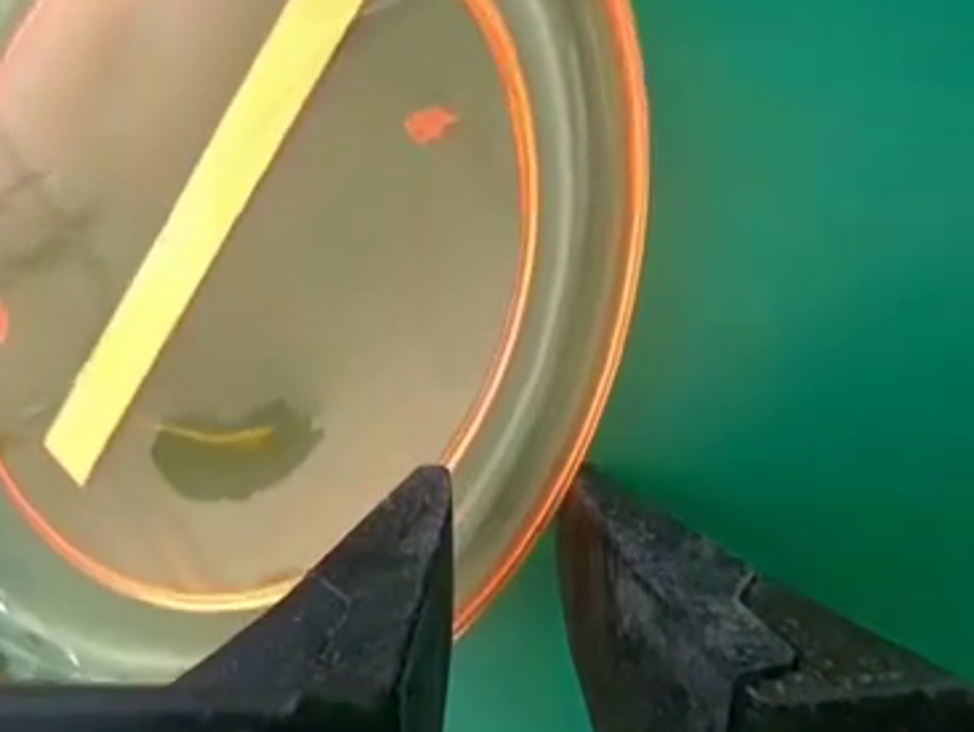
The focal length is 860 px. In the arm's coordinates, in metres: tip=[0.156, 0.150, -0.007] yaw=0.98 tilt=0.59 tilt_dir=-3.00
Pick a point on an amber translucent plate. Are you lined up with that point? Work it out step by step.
Amber translucent plate: at (232, 272)
Spot straight below the gripper: (526, 507)
Gap right in the picture: about -0.049 m
Gap up in the picture: about 0.035 m
Picture right, in the arm's axes = (cos(yaw), sin(yaw)) = (cos(0.98), sin(0.98)) = (0.557, 0.830)
Picture up, in the arm's axes = (-sin(yaw), cos(yaw)) = (-0.830, 0.557)
Move = gap right * picture right + gap up * picture up = -0.049 * (0.557, 0.830) + 0.035 * (-0.830, 0.557) = (-0.056, -0.021) m
New position = tip + move = (0.156, 0.150) + (-0.056, -0.021) = (0.100, 0.129) m
Distance to move = sqrt((-0.056)^2 + (-0.021)^2) = 0.060 m
Lined up (within 0.02 m)? 0.060 >= 0.02, so no
